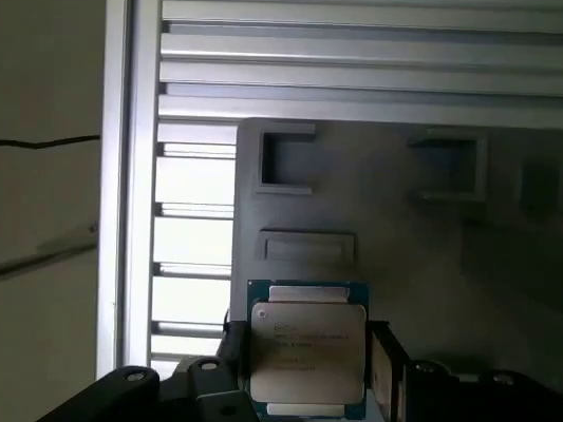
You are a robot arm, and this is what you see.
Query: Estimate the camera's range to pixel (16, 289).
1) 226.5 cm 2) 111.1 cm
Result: 2)
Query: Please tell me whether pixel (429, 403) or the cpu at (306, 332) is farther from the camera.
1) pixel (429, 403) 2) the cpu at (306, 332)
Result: 2)
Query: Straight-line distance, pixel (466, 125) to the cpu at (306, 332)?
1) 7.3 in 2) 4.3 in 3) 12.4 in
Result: 1)
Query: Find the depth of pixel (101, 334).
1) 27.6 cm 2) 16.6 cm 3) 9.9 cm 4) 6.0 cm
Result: 1)
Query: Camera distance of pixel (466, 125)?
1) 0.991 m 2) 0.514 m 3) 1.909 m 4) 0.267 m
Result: 4)
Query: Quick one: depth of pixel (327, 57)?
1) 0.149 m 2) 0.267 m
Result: 2)
